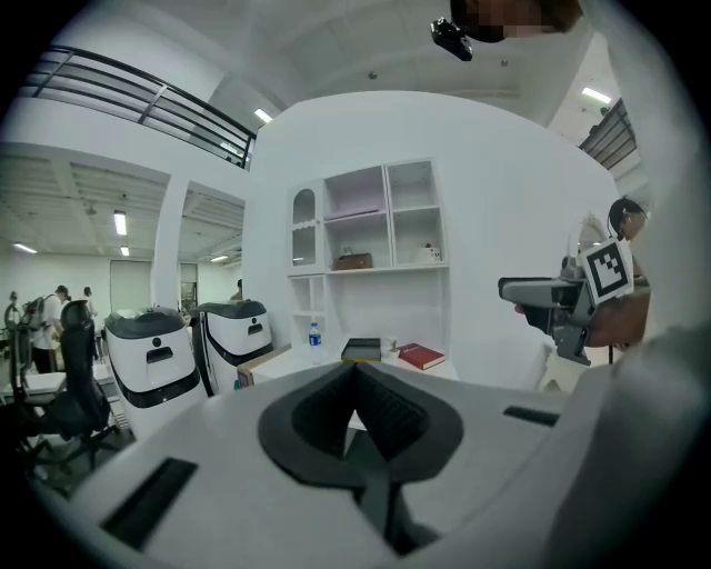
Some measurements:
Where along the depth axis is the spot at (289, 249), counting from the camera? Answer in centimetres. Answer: Around 108.0 cm.
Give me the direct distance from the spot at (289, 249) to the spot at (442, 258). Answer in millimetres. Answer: roughly 957 mm
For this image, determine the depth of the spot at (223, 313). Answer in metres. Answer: The depth is 1.104 m.
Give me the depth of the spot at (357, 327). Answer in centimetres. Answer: About 122.7 cm.
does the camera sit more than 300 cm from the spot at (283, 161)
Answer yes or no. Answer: No.
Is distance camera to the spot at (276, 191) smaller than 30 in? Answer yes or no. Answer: No.
